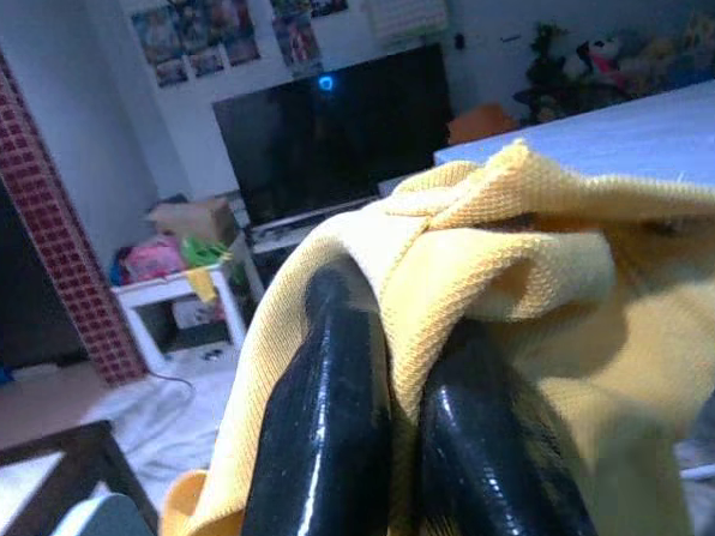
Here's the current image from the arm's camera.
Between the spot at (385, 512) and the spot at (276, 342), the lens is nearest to the spot at (385, 512).
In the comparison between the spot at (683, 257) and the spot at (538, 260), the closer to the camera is the spot at (538, 260).
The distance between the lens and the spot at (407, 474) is 0.06 m.
